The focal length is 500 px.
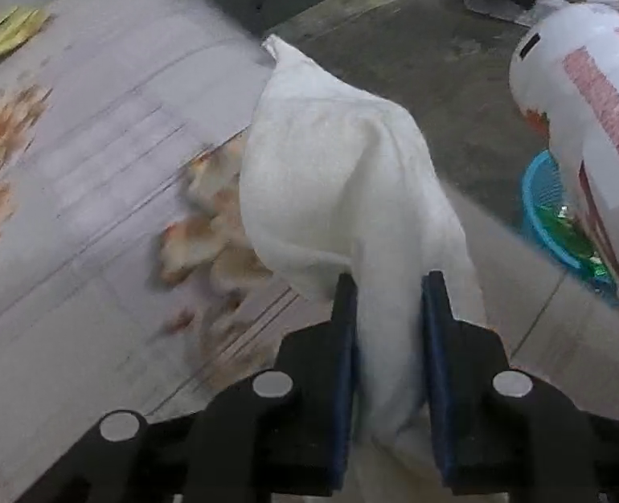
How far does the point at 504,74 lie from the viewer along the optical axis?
1108 millimetres

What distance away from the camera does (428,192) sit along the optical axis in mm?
128

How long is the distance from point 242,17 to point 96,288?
1.09 m

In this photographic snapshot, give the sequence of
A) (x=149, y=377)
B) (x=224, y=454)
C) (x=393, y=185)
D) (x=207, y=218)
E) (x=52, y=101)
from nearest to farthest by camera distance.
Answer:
(x=224, y=454), (x=393, y=185), (x=149, y=377), (x=207, y=218), (x=52, y=101)

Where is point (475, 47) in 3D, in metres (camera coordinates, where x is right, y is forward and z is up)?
(0.438, 1.184, 0.541)

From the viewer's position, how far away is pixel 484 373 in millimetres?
79

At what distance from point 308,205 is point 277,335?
0.10 meters

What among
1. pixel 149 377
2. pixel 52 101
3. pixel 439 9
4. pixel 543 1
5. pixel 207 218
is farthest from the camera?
pixel 439 9

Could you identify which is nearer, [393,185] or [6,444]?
[393,185]

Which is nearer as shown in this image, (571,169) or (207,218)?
(571,169)

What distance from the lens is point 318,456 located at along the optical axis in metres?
0.07

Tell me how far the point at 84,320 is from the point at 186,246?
67 mm

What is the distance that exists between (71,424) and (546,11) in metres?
1.46

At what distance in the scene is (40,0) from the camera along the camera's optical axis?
0.83 meters

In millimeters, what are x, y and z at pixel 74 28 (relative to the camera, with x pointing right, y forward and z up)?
(-230, 397, 198)

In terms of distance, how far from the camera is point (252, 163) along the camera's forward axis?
154 mm

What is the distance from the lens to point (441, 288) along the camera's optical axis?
0.349ft

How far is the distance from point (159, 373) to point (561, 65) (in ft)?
0.73

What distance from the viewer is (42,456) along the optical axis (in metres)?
0.19

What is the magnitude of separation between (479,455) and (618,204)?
13.7cm

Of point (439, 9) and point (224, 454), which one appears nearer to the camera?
point (224, 454)

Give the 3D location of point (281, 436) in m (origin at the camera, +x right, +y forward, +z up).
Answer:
(-0.005, 0.073, -0.029)

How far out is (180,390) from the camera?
0.21 m
